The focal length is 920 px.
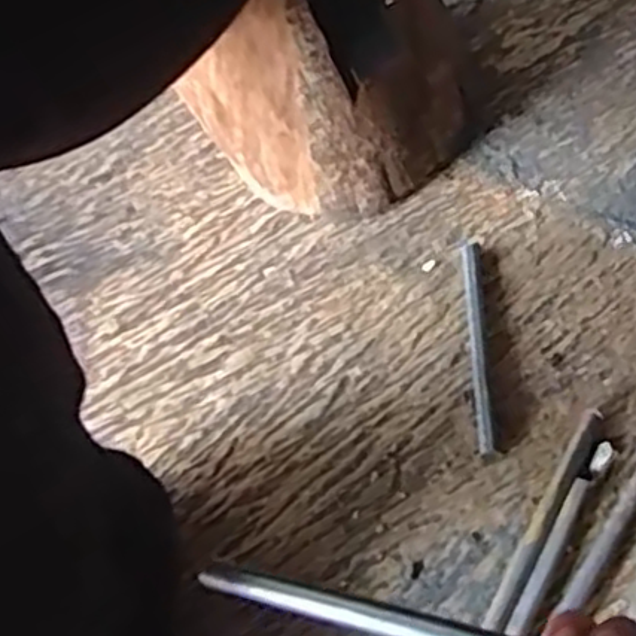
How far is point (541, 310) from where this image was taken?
1.872 ft

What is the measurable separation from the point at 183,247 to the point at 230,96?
0.133 metres

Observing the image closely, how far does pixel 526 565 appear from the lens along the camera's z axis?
480 mm

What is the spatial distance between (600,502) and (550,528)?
0.035 meters

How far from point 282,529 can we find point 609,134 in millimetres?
359

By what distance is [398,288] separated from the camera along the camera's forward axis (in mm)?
604

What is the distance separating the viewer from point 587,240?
593mm

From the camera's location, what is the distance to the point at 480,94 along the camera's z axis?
682 millimetres

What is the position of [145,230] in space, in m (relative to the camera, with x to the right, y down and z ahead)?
(-0.118, -0.062, 0.684)

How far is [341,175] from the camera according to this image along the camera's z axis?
609 mm

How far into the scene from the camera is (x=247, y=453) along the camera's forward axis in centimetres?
55.8

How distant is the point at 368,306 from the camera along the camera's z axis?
1.974ft

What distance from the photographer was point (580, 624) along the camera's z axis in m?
0.290

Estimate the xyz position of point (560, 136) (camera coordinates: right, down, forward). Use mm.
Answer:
(177, -132, 648)

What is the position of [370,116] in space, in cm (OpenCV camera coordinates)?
(3.5, -12.6, 58.2)
